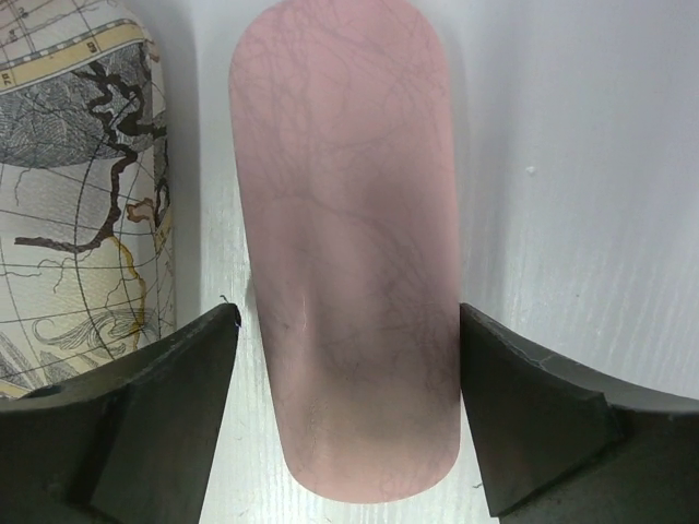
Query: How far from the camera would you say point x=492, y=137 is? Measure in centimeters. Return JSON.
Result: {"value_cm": 13.8}
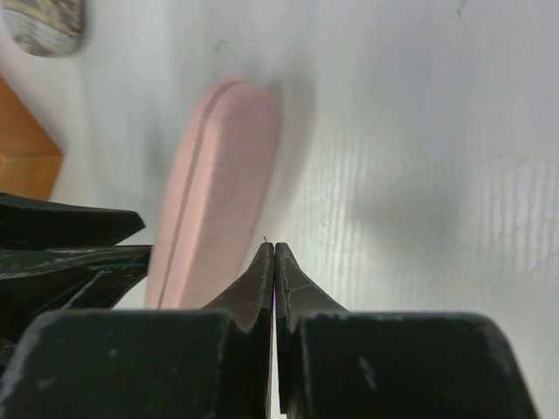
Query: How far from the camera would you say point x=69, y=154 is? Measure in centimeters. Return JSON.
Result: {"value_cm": 30.3}
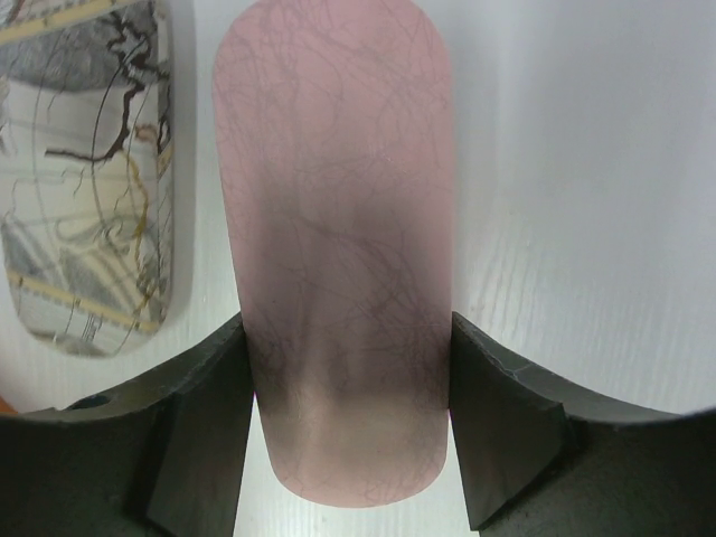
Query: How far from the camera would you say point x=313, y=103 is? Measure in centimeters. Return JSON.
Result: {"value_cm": 10.0}
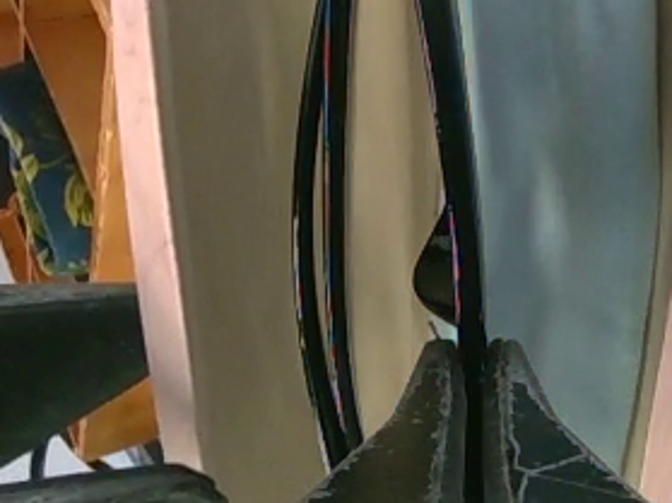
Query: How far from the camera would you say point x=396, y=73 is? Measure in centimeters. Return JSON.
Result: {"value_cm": 14.0}
